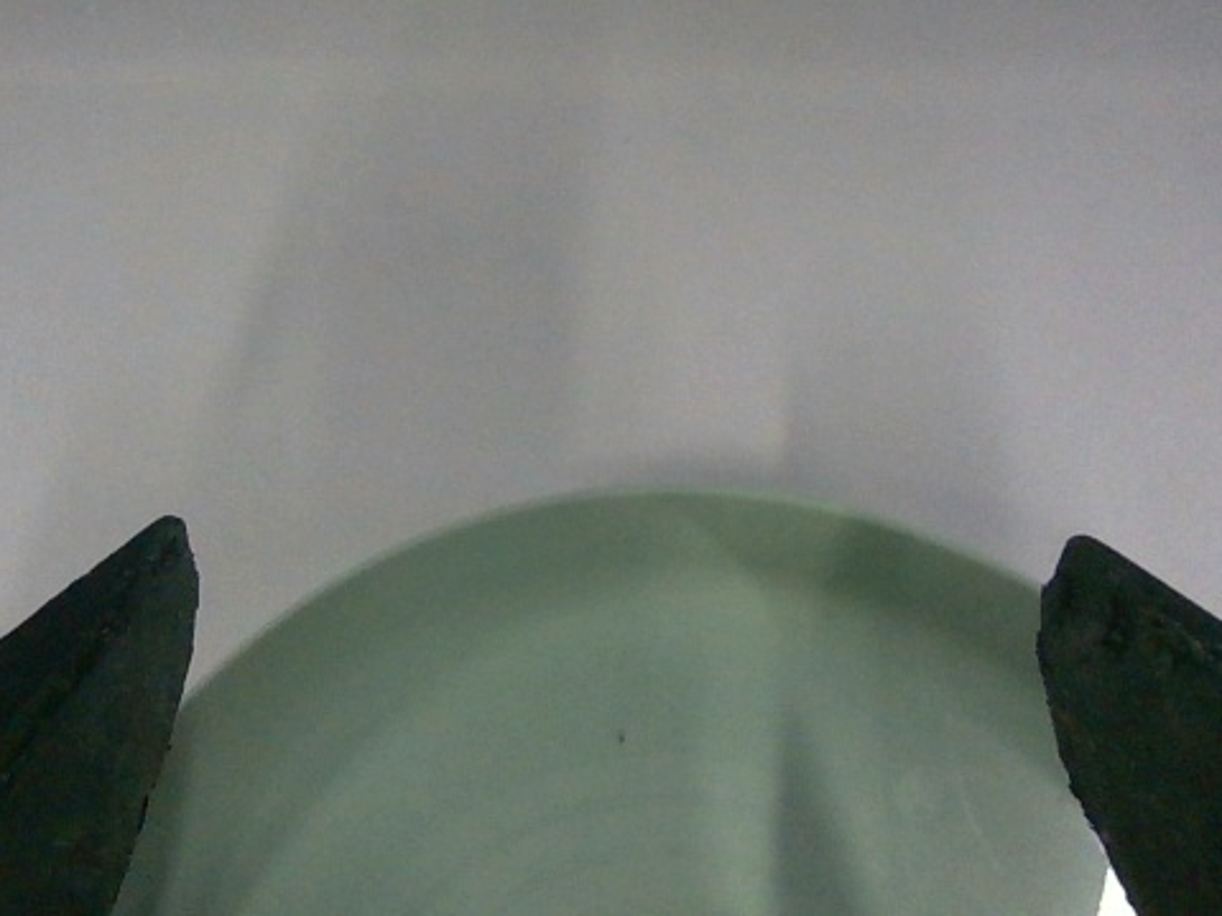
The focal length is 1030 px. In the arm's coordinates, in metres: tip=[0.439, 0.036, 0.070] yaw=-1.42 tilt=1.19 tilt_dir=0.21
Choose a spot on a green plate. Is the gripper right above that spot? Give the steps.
Green plate: pixel (636, 710)
Spot straight below the gripper: (653, 762)
Offset right in the picture ≈ -0.002 m
Offset up in the picture ≈ 0.008 m
Picture right, in the arm's axes = (cos(yaw), sin(yaw)) = (cos(-1.42), sin(-1.42)) = (0.150, -0.989)
Picture up, in the arm's axes = (-sin(yaw), cos(yaw)) = (0.989, 0.150)
Move = offset right · picture right + offset up · picture up = -0.002 · (0.150, -0.989) + 0.008 · (0.989, 0.150) = (0.008, 0.003) m
New position = tip + move = (0.439, 0.036) + (0.008, 0.003) = (0.447, 0.039) m
Distance to move = √(0.008² + 0.003²) = 0.009 m
Lined up (within 0.02 m)? 0.009 < 0.02, so yes
